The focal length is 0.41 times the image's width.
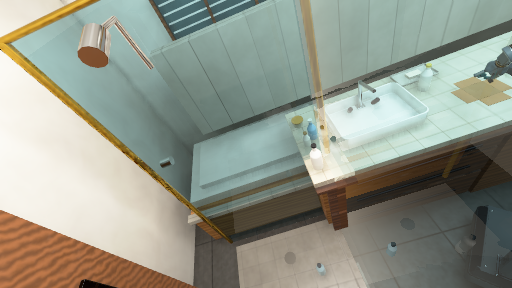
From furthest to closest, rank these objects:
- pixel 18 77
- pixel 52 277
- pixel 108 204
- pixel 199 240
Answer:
pixel 199 240, pixel 108 204, pixel 18 77, pixel 52 277

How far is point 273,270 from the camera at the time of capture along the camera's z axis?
1.935 m

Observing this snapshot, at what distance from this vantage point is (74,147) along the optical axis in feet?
4.638

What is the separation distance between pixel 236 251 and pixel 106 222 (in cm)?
121.2

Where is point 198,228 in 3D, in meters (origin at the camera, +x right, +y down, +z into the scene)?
(-0.650, 0.955, 2.501)

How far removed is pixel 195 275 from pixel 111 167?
1317 millimetres

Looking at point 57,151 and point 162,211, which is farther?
point 162,211

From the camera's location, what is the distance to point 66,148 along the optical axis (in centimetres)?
136.0

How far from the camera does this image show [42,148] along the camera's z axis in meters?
1.225

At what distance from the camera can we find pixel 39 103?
129.5 centimetres

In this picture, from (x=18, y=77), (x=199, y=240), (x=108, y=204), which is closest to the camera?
(x=18, y=77)

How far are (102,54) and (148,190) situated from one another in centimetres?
160.2

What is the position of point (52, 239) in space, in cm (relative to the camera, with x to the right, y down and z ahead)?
(-75.0, 35.2, 81.6)

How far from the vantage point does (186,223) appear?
7.777 feet

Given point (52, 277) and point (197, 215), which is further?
point (197, 215)

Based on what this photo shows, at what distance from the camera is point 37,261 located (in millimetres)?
751

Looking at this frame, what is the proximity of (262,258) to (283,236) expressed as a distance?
0.274 meters

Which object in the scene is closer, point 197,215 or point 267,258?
point 197,215

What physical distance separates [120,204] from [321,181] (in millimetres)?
1428

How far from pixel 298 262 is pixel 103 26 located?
203.4 centimetres

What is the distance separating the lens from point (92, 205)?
1.395 metres

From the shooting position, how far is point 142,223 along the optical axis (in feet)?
5.754

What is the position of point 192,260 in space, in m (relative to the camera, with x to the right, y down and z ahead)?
(-0.643, 1.179, 2.240)
